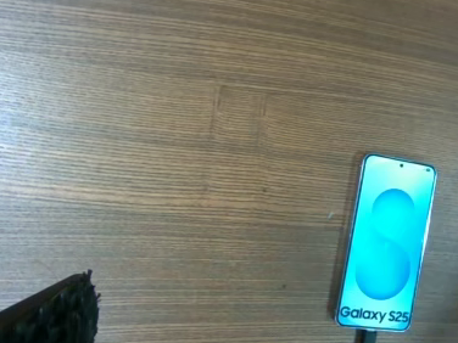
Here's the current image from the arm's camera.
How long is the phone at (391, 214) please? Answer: 145 millimeters
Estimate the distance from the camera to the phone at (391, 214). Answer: 335 millimeters
